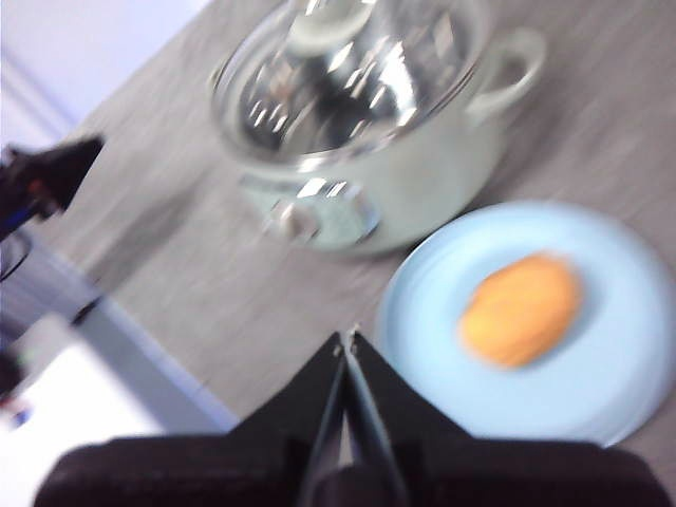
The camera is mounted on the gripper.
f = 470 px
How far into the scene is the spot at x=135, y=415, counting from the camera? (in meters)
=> That's 0.440 m.
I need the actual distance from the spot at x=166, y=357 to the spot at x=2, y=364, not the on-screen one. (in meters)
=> Somewhere around 0.180 m.
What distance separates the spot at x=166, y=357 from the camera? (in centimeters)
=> Estimated at 46.2 cm.
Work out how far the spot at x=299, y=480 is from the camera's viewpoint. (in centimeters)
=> It's 6.7 cm away.
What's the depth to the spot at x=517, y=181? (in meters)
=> The depth is 0.442 m.
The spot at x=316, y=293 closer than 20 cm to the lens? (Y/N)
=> N
